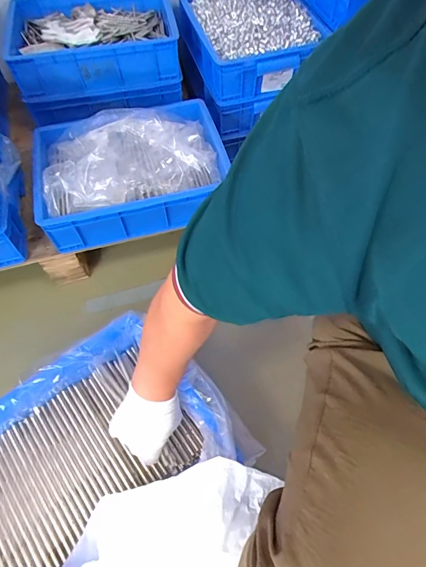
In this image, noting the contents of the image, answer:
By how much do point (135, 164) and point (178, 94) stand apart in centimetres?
31.8

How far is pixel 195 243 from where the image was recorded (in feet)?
1.054

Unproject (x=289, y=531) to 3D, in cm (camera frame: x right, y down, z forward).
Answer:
(5.7, 18.6, 27.9)

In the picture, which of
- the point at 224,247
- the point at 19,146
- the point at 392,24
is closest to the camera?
the point at 392,24

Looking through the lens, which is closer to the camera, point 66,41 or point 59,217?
point 59,217

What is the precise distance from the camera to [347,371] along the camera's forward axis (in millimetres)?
372

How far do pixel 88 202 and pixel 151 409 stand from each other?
42.6 centimetres

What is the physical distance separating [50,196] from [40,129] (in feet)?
0.635

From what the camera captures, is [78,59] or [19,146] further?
[19,146]

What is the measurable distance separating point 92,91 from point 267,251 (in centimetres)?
84.8

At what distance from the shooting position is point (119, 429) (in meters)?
0.553

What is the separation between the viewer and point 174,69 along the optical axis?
0.921 m

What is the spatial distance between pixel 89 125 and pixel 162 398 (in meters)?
0.641

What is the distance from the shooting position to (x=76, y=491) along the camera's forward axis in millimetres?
560

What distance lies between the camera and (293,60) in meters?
0.908

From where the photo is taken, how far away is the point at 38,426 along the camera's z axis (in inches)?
24.15

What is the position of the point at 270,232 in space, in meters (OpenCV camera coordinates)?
(0.037, -0.033, 0.239)

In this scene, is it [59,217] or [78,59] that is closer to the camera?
[59,217]

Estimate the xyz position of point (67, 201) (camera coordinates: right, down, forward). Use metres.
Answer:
(-0.286, -0.162, 0.731)

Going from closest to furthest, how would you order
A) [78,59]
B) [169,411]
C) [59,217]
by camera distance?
[169,411] < [59,217] < [78,59]

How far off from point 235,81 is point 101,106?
326 mm

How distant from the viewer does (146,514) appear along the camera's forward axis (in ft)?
1.541

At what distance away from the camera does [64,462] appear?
584mm
